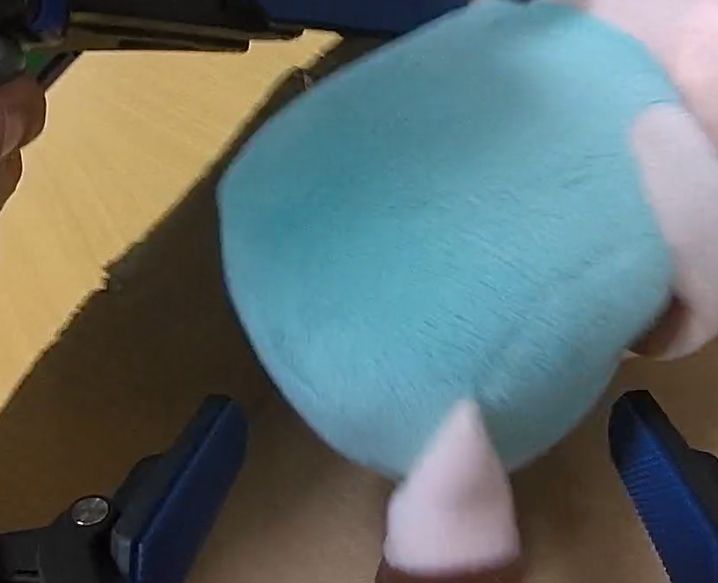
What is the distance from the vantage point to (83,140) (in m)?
0.317

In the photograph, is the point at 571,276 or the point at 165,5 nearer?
the point at 571,276

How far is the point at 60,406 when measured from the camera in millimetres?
121

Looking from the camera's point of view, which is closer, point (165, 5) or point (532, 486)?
point (165, 5)

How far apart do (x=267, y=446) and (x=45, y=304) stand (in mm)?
170

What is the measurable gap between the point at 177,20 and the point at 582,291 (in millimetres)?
102

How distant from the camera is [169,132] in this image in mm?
275

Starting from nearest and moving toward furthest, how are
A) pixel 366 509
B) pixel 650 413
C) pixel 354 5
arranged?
pixel 650 413, pixel 354 5, pixel 366 509

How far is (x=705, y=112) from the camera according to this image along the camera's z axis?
7.9cm

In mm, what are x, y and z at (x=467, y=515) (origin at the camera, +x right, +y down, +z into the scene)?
(16, 34, 76)

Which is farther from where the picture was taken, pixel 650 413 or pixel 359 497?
pixel 359 497

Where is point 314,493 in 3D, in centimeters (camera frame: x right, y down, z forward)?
(-1.4, 5.9, 15.1)

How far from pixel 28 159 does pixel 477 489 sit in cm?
40.1

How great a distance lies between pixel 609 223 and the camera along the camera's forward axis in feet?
0.239

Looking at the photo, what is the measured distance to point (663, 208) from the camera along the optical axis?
7.2 cm

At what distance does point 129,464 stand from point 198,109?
0.648 ft

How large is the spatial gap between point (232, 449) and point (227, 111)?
0.204 metres

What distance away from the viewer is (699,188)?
2.75 inches

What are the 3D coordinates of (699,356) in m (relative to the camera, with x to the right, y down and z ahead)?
(0.091, 0.019, 0.124)

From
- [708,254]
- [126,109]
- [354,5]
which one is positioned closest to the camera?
[708,254]

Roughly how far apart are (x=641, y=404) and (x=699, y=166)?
0.161 ft

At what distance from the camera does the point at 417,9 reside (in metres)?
0.113

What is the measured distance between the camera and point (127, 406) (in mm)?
135
